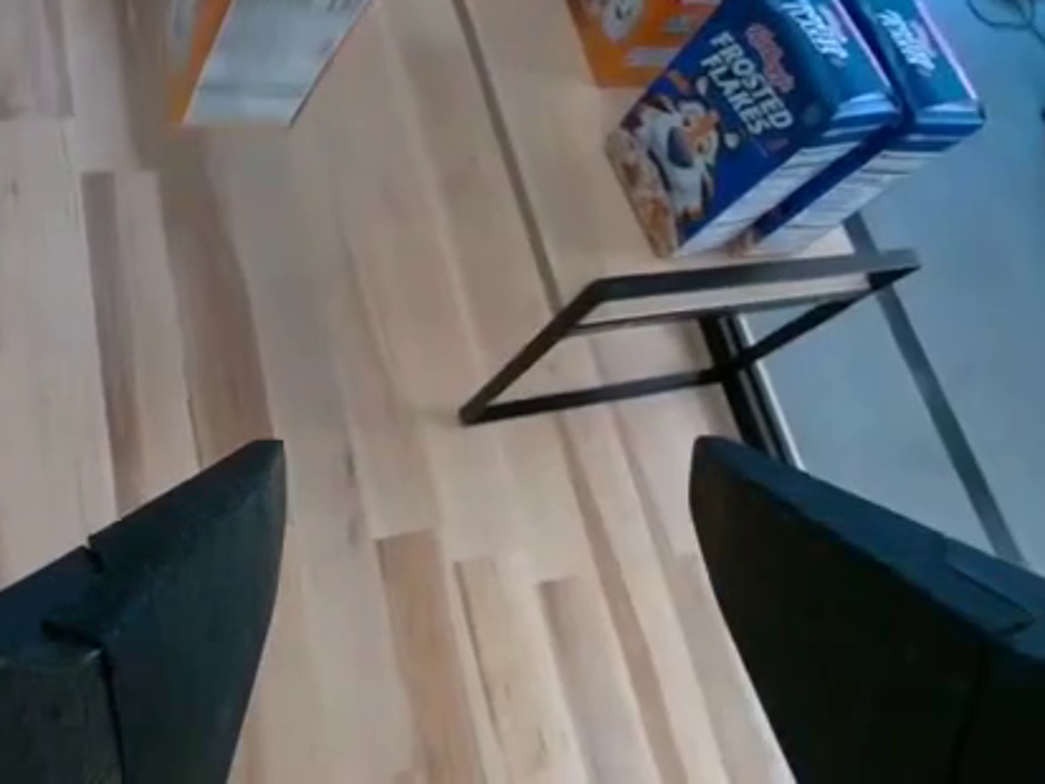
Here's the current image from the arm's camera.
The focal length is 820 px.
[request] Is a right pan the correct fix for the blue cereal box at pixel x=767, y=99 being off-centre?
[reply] Yes
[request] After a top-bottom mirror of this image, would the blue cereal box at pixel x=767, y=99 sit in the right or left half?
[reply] Right
